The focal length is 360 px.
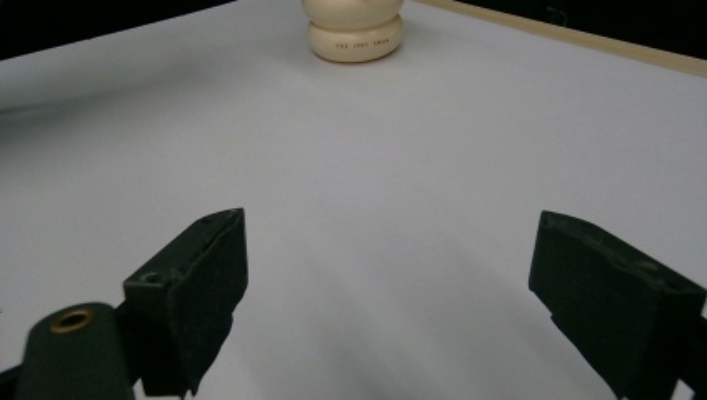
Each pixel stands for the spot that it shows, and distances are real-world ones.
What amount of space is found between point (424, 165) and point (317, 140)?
0.277ft

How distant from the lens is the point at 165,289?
0.061 meters

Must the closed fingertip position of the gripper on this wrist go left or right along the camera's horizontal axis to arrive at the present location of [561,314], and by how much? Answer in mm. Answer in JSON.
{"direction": "right", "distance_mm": 41}

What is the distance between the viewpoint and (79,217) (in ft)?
0.777

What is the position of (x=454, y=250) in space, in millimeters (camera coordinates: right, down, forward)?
(54, 27, 195)

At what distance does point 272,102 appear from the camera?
32.5cm

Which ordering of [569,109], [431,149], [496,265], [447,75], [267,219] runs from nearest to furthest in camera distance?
[496,265] < [267,219] < [431,149] < [569,109] < [447,75]

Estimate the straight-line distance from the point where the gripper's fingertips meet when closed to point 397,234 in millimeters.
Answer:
96

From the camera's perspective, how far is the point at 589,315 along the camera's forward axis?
7.7 cm

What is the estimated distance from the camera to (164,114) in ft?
1.066

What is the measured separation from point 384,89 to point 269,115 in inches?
4.15

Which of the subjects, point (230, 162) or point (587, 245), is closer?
point (587, 245)

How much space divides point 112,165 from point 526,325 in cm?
29.6

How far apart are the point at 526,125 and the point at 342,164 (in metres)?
0.142

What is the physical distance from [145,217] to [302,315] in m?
0.131

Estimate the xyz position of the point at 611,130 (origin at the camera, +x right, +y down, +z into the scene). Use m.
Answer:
(0.186, -0.050, 0.260)

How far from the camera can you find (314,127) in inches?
11.44

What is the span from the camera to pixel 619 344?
7.1 centimetres

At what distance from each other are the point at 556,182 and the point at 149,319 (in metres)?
0.233

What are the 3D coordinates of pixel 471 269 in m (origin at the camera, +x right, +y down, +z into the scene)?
(0.061, 0.036, 0.186)

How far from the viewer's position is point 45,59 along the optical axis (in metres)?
0.442

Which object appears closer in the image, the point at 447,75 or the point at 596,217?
the point at 596,217

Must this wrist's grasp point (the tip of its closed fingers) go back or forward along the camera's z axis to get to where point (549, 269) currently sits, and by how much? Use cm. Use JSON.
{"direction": "back", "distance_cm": 2.4}

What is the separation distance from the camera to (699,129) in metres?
0.254

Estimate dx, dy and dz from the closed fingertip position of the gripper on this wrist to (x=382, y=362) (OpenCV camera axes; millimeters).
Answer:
(4, 64, 44)

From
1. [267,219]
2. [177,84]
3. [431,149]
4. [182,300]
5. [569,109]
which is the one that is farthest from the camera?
[177,84]

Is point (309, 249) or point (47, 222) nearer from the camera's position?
point (309, 249)
